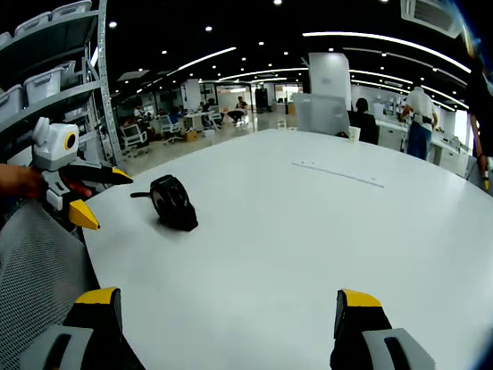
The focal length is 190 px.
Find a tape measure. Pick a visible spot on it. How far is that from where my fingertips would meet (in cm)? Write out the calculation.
Where the fingertips would meet: pixel (235, 284), depth ≈ 12.5 cm
Tape measure: pixel (172, 202), depth ≈ 30.3 cm
Forward = object depth - fingertip depth = 30.3 - 12.5 = 17.8 cm
Right of the fingertips ≈ -9.9 cm
Down from the fingertips ≈ -5.4 cm
Total distance = sqrt(forward^2 + right^2 + down^2) = sqrt(17.8^2 + (-9.9)^2 + (-5.4)^2) = 21.1 cm
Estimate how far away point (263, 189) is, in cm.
42.5
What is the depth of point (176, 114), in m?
4.547
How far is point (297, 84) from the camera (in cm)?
457.9
